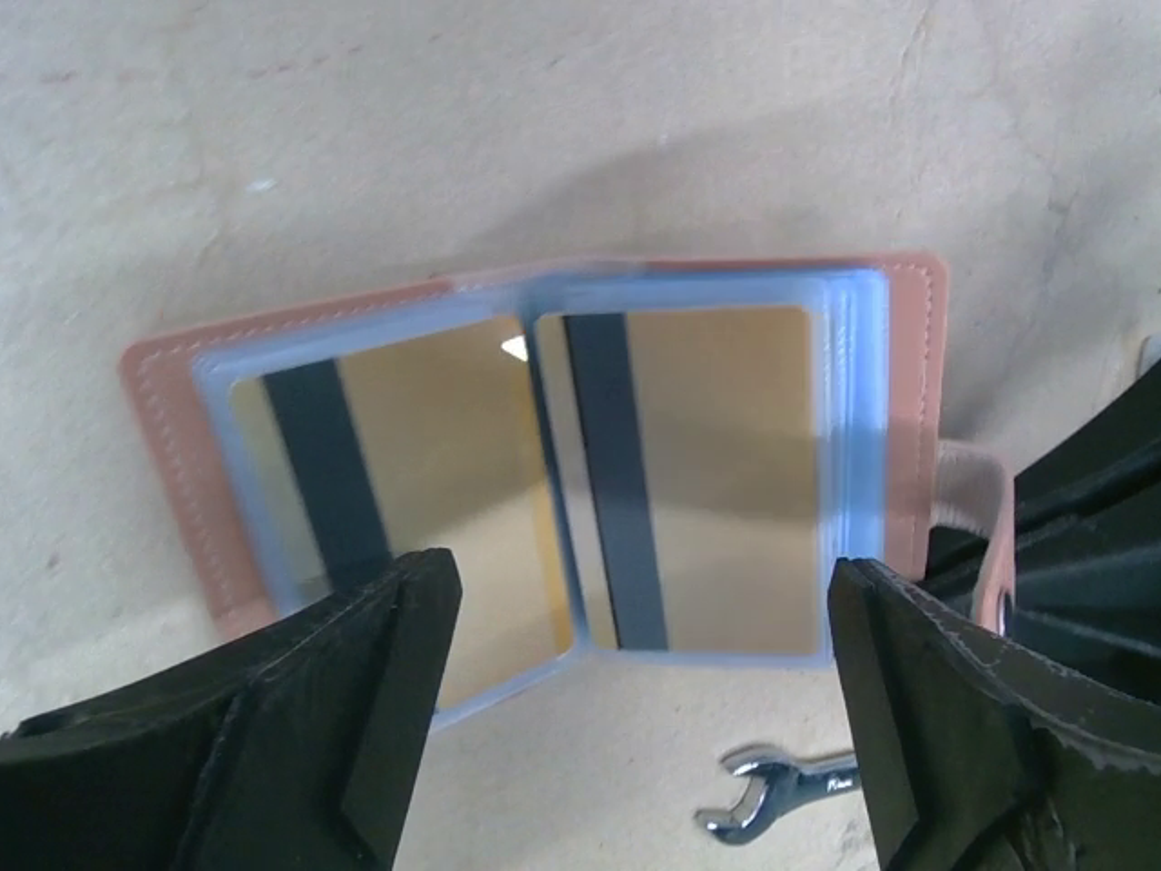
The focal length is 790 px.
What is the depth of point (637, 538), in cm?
17.6
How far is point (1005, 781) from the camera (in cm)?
7.2
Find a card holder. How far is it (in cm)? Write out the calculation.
Location: (635, 427)
Opposite edges: (187, 541), (934, 423)
Span in pixels = sqrt((934 - 187)^2 + (541 - 423)^2) = 756 px
Real span: about 15.1 cm
Depth = focal length * real span / span in pixels = 790 * 15.1 / 756 = 15.8 cm
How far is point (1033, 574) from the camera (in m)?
0.170
